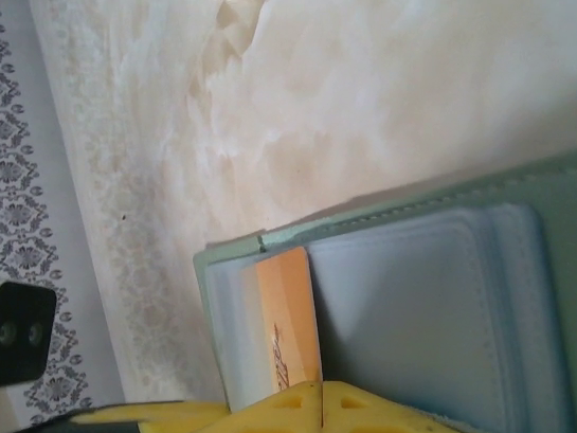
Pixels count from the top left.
Input: Is the orange card near <285, 288> less than 0.063 meters from where the fingers end? True or false?
Output: true
